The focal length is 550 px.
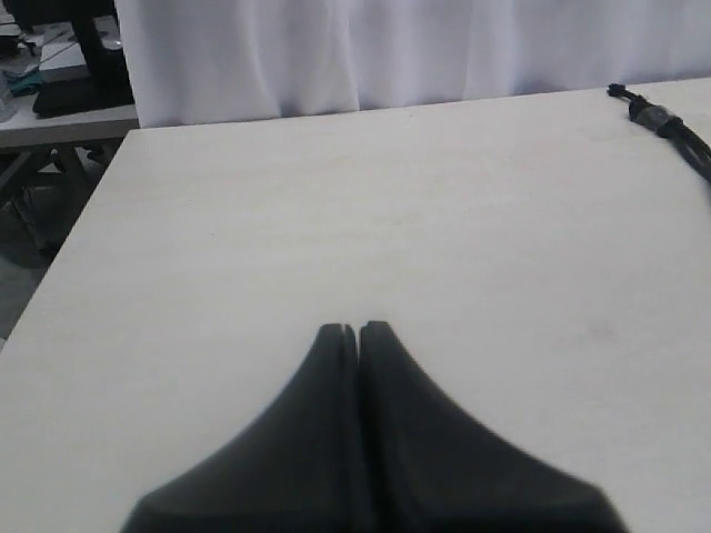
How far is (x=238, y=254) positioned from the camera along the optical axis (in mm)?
445

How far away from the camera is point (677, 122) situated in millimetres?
551

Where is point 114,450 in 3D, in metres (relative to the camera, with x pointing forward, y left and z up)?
(0.306, 0.132, -0.116)

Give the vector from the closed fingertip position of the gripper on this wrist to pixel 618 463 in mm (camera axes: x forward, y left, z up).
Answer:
(162, -133, -81)

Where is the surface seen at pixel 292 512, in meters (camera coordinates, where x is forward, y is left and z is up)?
(0.052, 0.006, -0.025)

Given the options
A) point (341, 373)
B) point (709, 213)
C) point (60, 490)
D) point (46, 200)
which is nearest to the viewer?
point (341, 373)

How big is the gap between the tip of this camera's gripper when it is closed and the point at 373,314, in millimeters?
261

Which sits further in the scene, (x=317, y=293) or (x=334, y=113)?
(x=334, y=113)

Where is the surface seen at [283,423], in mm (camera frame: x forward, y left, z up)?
(76, 10, -25)

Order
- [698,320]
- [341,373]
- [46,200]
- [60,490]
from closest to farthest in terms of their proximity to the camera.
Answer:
[341,373] → [60,490] → [698,320] → [46,200]

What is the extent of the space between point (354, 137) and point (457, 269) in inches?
9.86

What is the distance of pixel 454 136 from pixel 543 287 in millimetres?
251

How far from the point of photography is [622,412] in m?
0.305

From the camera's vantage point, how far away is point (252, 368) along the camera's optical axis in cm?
34.7

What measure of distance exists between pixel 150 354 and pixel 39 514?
10.8cm

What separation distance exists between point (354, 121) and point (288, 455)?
599mm

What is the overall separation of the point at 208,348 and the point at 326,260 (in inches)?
4.57

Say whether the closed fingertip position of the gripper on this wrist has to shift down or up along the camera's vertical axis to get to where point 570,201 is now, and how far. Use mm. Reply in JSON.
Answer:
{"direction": "up", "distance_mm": 67}

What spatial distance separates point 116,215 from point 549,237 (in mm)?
380

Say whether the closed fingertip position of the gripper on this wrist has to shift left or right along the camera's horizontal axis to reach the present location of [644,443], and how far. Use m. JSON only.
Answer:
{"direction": "right", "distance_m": 0.151}

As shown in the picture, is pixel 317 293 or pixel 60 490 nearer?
pixel 60 490

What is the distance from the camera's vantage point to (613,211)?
1.513 feet

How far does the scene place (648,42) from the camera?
2.154 feet

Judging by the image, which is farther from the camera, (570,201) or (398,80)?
(398,80)

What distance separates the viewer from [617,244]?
0.425 meters

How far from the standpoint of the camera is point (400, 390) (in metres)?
0.085

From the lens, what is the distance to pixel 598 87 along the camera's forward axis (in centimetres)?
68.2
